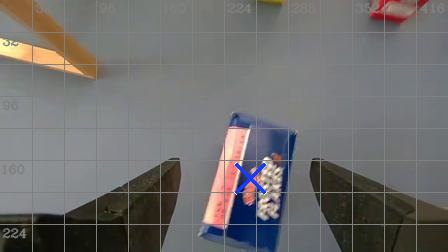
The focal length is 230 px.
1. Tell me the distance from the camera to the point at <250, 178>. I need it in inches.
Around 5.0 in.
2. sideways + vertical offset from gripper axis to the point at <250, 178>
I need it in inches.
Right by 0.1 in, down by 0.6 in.
